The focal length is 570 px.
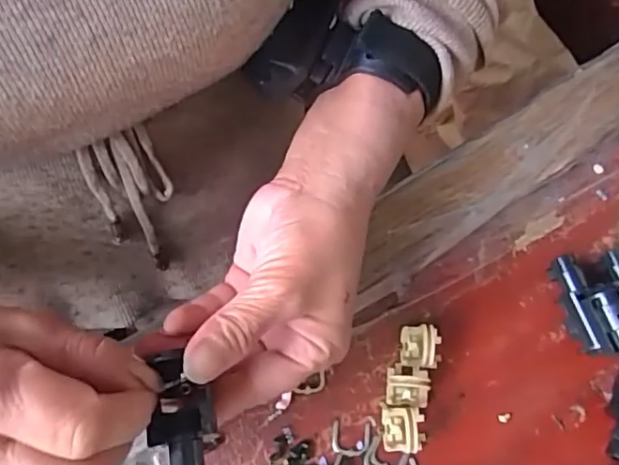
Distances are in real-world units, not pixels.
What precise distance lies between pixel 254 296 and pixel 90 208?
0.420 feet

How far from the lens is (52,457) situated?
0.579 ft

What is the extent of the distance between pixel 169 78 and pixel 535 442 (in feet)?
0.825

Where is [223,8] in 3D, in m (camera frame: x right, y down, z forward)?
(-0.033, -0.087, 0.223)

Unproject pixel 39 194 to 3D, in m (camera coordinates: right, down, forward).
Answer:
(-0.134, -0.019, 0.284)

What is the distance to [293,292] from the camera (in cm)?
22.6

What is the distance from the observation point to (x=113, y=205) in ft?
0.993

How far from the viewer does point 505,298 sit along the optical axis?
0.322 metres

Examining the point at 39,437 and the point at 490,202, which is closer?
the point at 39,437

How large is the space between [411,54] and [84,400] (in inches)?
8.13

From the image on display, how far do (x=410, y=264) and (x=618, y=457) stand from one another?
0.138 m

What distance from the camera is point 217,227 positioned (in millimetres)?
355

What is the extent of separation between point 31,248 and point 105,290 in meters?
0.051

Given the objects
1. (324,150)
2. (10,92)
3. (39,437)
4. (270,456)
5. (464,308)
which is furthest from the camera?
(464,308)

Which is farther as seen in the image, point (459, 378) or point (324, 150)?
point (459, 378)

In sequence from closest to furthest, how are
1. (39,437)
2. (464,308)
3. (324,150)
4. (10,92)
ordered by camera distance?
(39,437), (10,92), (324,150), (464,308)

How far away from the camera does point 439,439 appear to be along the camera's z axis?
0.295 meters

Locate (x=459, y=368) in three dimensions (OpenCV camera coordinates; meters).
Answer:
(0.080, 0.073, 0.308)

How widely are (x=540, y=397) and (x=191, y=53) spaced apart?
0.244 m

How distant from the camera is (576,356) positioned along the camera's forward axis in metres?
0.310

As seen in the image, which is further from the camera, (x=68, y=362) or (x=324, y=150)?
(x=324, y=150)

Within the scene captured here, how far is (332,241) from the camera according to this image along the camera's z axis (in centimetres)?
23.5

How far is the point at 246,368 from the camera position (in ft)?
0.786
